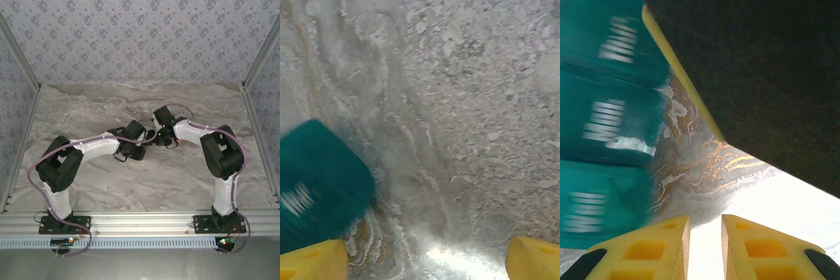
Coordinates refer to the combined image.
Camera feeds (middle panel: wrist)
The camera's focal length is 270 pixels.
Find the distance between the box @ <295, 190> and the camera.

0.097 meters

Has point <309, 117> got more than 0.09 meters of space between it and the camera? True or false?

true

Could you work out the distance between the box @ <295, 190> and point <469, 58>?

0.076 meters

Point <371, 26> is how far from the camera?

0.104 meters

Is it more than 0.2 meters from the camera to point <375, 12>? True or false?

false

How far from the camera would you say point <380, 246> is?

0.114 meters

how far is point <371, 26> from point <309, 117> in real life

0.049 meters

